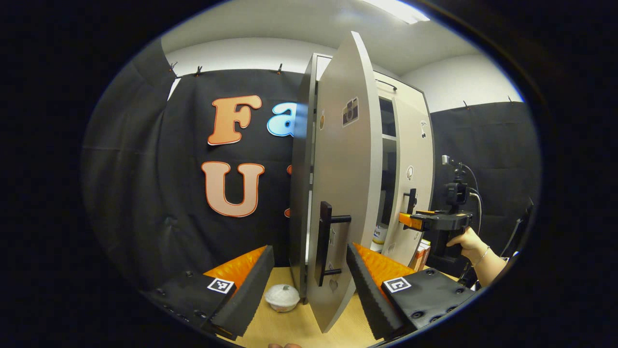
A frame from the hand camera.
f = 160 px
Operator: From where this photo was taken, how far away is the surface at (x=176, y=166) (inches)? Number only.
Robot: 23.0
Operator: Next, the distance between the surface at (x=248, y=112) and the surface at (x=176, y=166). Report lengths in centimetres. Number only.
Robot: 49.8
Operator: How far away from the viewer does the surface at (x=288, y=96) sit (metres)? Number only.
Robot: 0.771
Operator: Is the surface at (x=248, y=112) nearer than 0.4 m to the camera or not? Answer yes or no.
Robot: no
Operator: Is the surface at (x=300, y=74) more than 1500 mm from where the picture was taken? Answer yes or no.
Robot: no
